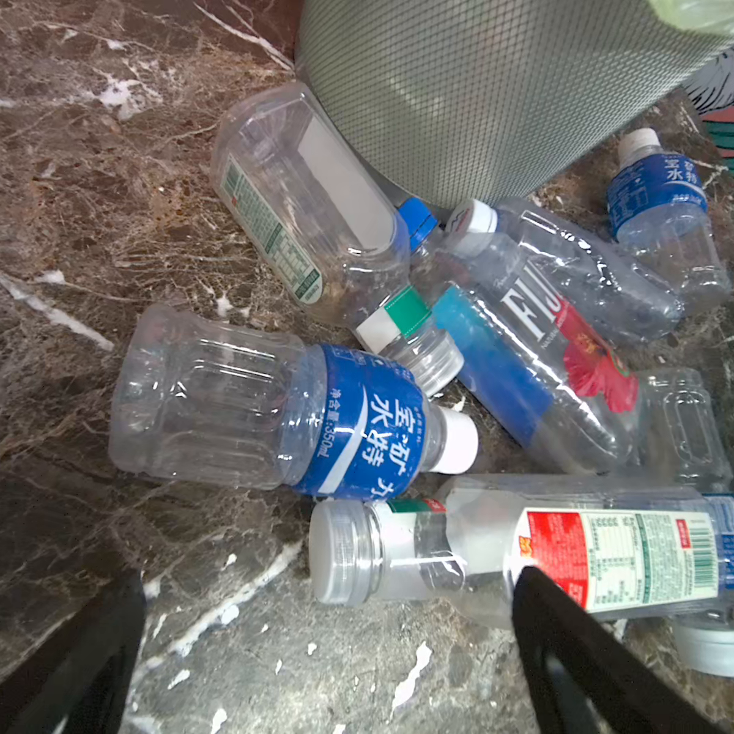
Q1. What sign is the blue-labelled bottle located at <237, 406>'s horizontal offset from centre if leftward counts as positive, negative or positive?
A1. Positive.

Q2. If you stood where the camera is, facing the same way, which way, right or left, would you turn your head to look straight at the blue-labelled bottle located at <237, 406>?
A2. Left.

